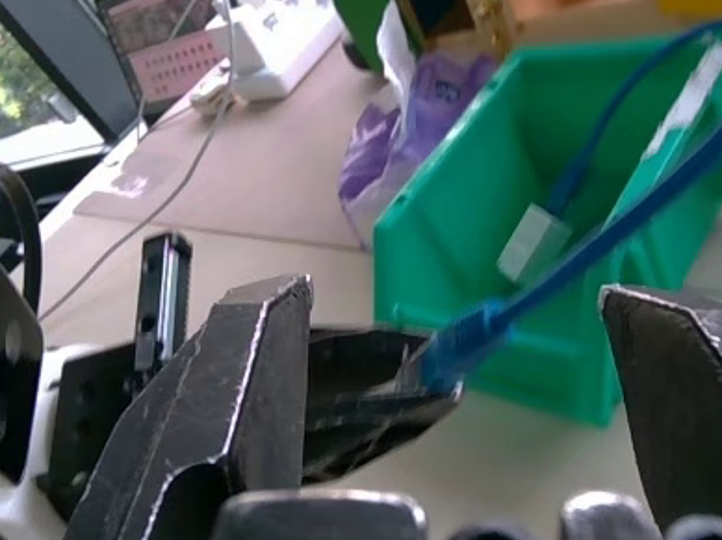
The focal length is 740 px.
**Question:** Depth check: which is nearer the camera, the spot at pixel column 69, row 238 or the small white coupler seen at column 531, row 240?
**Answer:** the small white coupler seen at column 531, row 240

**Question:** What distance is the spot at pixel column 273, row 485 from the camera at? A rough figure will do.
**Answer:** 8 centimeters

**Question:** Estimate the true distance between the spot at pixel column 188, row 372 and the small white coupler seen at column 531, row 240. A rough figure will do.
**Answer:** 29 centimeters

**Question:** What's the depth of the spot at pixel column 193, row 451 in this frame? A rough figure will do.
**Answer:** 6 centimeters

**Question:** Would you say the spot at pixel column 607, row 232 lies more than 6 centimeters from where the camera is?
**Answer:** yes

